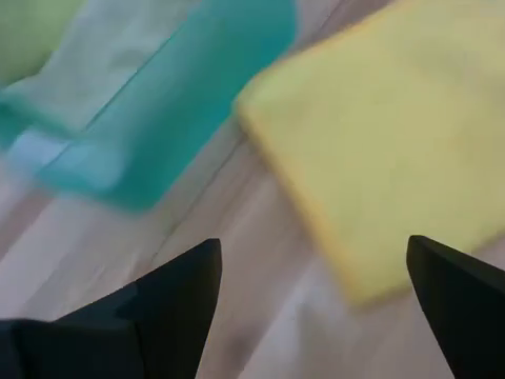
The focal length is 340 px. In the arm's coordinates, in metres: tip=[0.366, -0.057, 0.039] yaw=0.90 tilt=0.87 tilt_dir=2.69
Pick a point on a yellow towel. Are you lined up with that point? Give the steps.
Yellow towel: at (430, 126)
Going straight down, the gripper lands at: (333, 288)
Error right in the image ≈ 0.057 m
Error up in the image ≈ 0.077 m
Image right, in the arm's axes = (cos(yaw), sin(yaw)) = (cos(0.90), sin(0.90)) = (0.622, 0.783)
Image up, in the arm's axes = (-sin(yaw), cos(yaw)) = (-0.783, 0.622)
Move = error right × image right + error up × image up = 0.057 × (0.622, 0.783) + 0.077 × (-0.783, 0.622) = (-0.025, 0.093) m
Target = tip + move = (0.366, -0.057) + (-0.025, 0.093) = (0.341, 0.036) m
Length of the move = √((-0.025)² + 0.093²) = 0.096 m
Lined up (within 0.02 m)? 0.096 ≥ 0.02, so no
